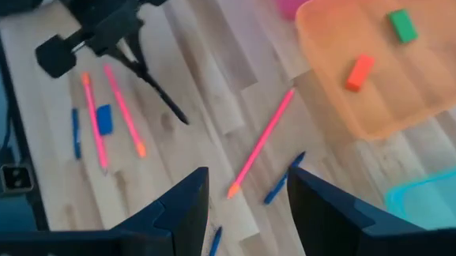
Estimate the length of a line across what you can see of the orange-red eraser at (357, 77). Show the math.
Real size ≈ 5.3 cm
Edges: (351, 90), (368, 56)
Apparent size = √((368 - 351)² + (90 - 56)²) = 38 px
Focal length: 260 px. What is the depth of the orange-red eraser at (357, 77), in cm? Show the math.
Depth = focal length · real size / apparent size = 260 · 5.3 / 38 = 36.3 cm
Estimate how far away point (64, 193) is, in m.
0.415
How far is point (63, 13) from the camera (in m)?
0.477
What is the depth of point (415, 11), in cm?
34.9
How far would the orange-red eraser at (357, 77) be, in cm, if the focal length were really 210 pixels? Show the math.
Depth = focal length · real size / apparent size = 210 · 5.3 / 38 = 29.3 cm
